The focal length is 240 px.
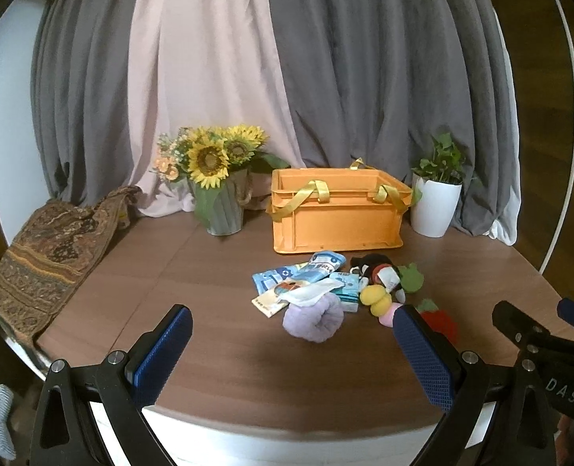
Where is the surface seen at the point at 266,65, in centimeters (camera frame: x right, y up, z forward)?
(-6.0, 45.6, 54.9)

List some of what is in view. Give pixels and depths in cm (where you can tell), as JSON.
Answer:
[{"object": "white potted plant", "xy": [436, 197], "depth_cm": 50.5}, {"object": "yellow plush", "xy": [375, 298], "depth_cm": 31.3}, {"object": "black plush", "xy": [377, 271], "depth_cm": 35.3}, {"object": "orange crate", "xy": [337, 213], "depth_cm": 47.2}, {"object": "patterned cloth", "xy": [54, 245]}, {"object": "green frog plush", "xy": [410, 278], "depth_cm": 37.9}]

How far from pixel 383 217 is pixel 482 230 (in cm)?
37.3

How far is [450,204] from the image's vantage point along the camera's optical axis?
1.668ft

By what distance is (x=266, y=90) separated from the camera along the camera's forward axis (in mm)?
558

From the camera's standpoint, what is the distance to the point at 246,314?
36.2 cm

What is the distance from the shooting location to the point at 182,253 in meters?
0.53

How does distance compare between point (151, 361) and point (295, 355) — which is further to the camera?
point (295, 355)

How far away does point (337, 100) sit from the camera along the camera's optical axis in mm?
556

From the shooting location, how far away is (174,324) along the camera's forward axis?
88mm

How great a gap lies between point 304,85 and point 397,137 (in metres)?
0.28

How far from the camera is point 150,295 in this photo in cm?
39.5

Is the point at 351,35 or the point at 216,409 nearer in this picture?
the point at 216,409

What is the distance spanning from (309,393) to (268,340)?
0.10 metres

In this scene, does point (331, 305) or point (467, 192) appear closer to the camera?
point (331, 305)

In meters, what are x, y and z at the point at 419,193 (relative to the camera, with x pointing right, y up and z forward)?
(0.313, 0.094, 0.510)

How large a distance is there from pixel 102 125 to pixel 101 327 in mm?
638

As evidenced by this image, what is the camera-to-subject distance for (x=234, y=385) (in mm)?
251
